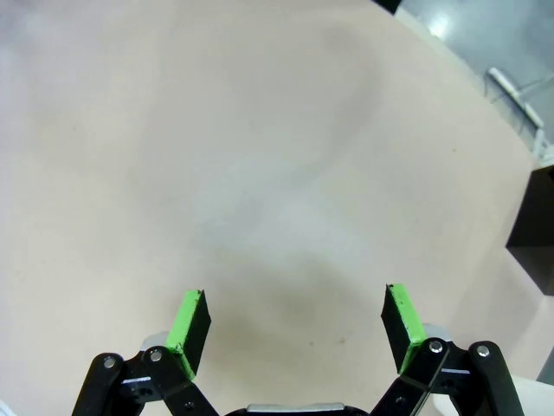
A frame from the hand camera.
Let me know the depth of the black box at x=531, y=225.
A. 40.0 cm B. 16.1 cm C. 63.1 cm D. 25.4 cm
D. 25.4 cm
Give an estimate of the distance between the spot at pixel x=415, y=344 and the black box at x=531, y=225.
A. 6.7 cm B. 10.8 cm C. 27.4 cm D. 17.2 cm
C. 27.4 cm
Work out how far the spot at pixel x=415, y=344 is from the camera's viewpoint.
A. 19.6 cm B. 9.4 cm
B. 9.4 cm
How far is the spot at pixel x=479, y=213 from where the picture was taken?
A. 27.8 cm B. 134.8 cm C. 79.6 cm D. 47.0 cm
A. 27.8 cm
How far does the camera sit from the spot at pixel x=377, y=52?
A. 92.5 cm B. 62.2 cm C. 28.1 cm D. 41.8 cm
C. 28.1 cm
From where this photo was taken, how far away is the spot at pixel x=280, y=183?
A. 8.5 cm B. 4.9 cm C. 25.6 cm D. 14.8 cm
C. 25.6 cm
